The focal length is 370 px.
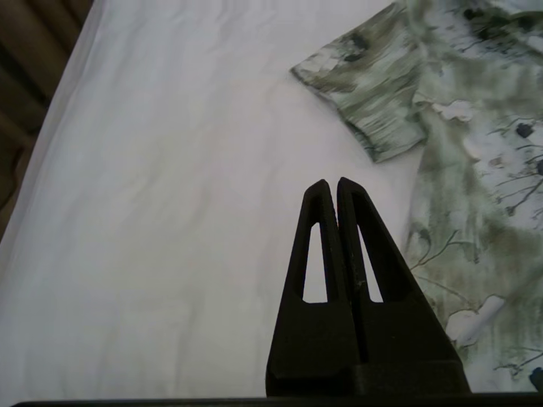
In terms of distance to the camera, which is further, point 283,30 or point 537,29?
point 283,30

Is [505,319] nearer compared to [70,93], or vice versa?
[505,319]

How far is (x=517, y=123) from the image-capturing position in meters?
0.323

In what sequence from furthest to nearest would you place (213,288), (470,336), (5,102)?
(5,102) > (213,288) > (470,336)

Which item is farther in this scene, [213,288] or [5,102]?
[5,102]

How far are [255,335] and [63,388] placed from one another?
0.541 ft

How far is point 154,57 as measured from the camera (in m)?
0.480

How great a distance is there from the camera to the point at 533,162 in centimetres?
29.4

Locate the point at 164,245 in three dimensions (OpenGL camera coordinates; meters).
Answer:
(-0.097, -0.039, -0.348)

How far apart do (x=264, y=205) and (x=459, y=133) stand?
0.641 feet

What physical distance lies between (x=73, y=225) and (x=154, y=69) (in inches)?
8.45

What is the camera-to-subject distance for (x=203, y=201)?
1.194ft

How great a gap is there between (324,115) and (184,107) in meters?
0.161

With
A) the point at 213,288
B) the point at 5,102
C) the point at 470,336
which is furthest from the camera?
the point at 5,102

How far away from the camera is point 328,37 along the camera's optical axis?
18.14 inches

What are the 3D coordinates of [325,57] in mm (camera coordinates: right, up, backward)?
(66, 175, -438)

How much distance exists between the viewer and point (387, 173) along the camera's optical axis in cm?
34.2

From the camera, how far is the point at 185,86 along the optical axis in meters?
0.447

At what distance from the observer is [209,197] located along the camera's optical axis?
36.5 cm

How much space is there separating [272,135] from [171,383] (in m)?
0.248

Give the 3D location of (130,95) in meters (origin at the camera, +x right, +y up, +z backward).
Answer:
(-0.166, 0.129, -0.452)

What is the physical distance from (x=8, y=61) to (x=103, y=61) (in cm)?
113.3

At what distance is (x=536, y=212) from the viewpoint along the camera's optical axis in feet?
0.886
